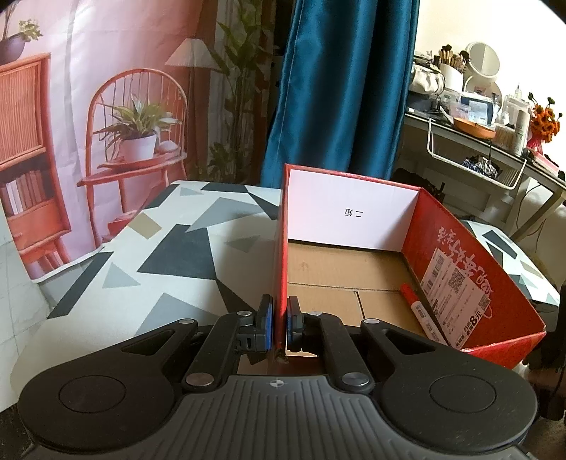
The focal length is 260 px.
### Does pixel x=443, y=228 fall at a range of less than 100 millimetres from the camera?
No

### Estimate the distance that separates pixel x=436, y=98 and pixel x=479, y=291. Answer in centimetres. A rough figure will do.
85 centimetres

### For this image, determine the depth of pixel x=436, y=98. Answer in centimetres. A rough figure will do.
72 centimetres

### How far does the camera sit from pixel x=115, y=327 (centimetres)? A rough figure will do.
22 centimetres

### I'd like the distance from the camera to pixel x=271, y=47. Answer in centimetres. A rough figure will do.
101 centimetres

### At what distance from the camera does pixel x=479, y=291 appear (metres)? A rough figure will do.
0.20 metres

